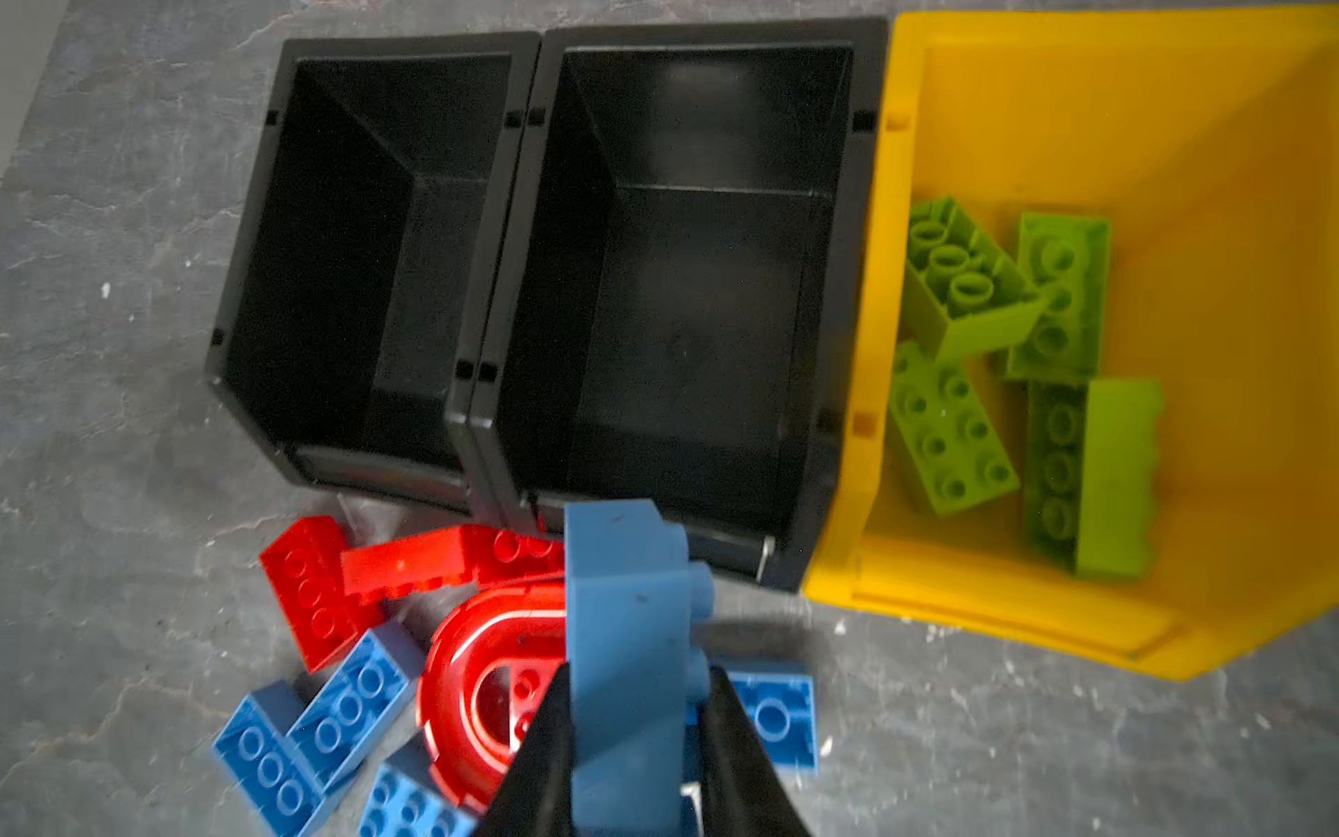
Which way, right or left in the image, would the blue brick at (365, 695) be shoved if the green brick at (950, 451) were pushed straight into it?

left

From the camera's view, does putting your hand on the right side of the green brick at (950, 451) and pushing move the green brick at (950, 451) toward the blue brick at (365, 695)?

yes

